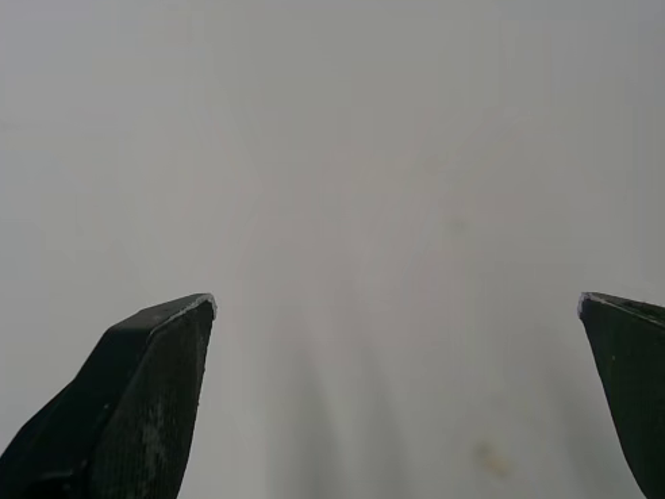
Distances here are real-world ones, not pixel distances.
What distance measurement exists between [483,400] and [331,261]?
6.9 centimetres

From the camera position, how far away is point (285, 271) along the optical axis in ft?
0.625

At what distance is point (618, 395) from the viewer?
87 mm

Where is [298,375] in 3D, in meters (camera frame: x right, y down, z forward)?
(-0.011, 0.041, 0.175)

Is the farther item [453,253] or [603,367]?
[453,253]

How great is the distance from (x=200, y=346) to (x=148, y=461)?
0.029 meters

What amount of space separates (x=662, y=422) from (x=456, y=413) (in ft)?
0.307

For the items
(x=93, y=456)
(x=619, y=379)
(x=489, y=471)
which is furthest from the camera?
(x=489, y=471)

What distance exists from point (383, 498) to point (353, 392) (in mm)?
32

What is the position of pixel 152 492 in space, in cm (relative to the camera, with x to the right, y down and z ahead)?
(-2.4, 3.2, 7.0)

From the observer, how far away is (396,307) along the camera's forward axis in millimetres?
180

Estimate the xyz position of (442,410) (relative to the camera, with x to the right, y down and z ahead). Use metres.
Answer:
(0.035, 0.050, 0.164)

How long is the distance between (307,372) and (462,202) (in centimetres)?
8.2

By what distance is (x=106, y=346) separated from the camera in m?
0.072

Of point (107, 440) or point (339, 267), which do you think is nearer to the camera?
point (107, 440)

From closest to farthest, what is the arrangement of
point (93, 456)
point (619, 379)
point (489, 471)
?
point (93, 456)
point (619, 379)
point (489, 471)

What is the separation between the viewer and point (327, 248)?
0.193 meters

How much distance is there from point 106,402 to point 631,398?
7.7 cm

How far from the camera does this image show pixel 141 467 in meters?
0.067

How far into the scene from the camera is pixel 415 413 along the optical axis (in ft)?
0.542

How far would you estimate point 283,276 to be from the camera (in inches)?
7.47

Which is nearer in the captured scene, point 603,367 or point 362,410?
point 603,367

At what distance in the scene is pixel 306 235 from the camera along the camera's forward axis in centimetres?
19.6
